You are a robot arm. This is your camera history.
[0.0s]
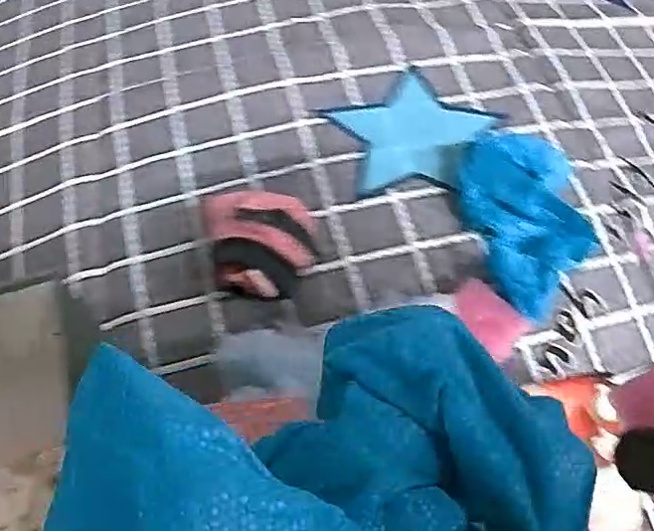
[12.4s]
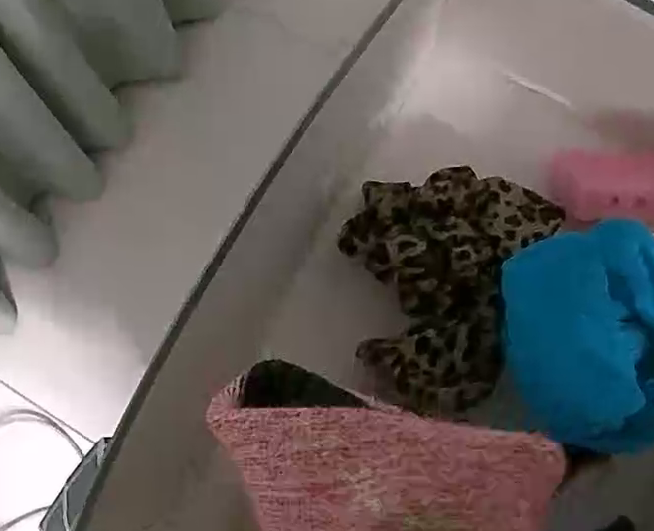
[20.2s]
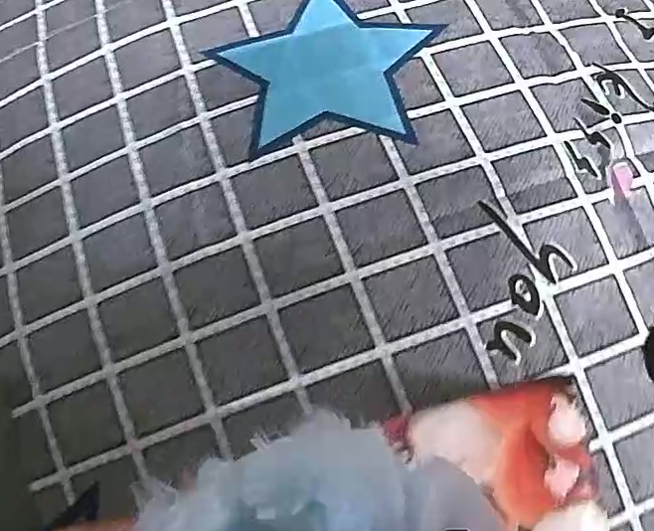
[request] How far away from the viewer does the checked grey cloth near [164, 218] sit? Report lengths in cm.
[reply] ~30.5 cm.
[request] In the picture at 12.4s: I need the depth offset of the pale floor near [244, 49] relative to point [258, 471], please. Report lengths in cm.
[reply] ~89.1 cm.
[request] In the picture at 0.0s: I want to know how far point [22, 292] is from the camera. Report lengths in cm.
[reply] ~26.3 cm.
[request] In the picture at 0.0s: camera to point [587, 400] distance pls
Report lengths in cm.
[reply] ~26.3 cm.
